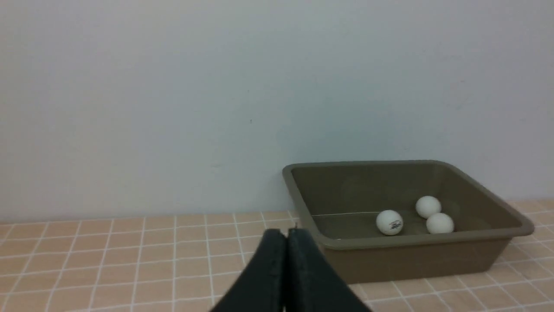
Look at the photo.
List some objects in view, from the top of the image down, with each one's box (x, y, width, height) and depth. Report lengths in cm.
dark olive tray: [283, 160, 251, 123]; 67.4 cm
white ball: [416, 196, 25, 23]; 65.9 cm
white ball: [376, 210, 27, 25]; 60.6 cm
white ball: [426, 213, 28, 21]; 61.1 cm

